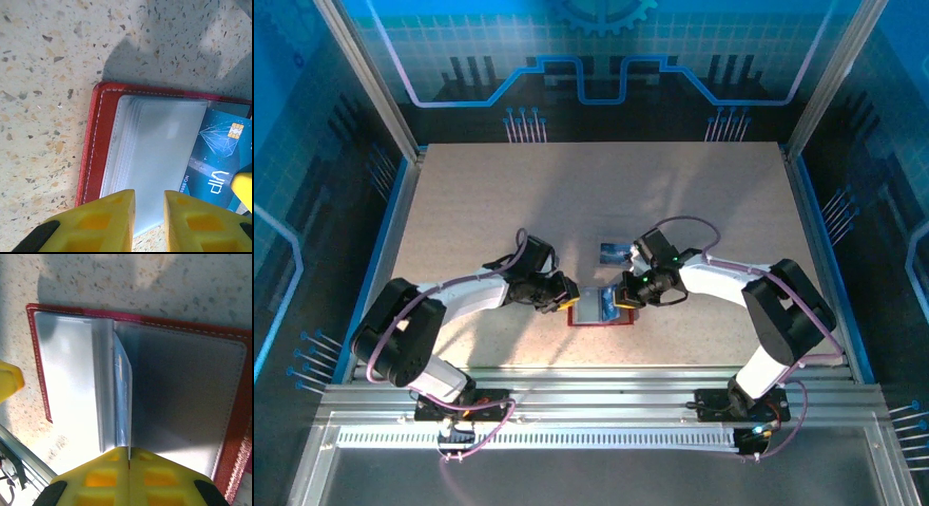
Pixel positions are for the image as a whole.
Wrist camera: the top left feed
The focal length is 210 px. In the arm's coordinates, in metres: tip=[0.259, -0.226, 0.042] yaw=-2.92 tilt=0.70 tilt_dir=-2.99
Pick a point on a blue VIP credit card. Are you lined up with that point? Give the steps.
Blue VIP credit card: pixel (225, 157)
Where the gripper would land if it went straight down: (125, 178)
Gap right in the picture: about 0.073 m
Gap up in the picture: about -0.014 m (as if seen from straight overhead; perspective puts the point's pixel above the landing spot)
Picture right, in the arm's axes = (cos(yaw), sin(yaw)) = (cos(-2.92), sin(-2.92)) = (-0.976, -0.220)
Picture up, in the arm's axes = (-sin(yaw), cos(yaw)) = (0.220, -0.976)
Move = gap right * picture right + gap up * picture up = 0.073 * (-0.976, -0.220) + (-0.014) * (0.220, -0.976) = (-0.074, -0.002) m
Target = tip + move = (0.259, -0.226) + (-0.074, -0.002) = (0.185, -0.228) m
Length of the move = sqrt((-0.074)^2 + (-0.002)^2) = 0.074 m
Lined up (within 0.02 m)? 0.074 >= 0.02, so no
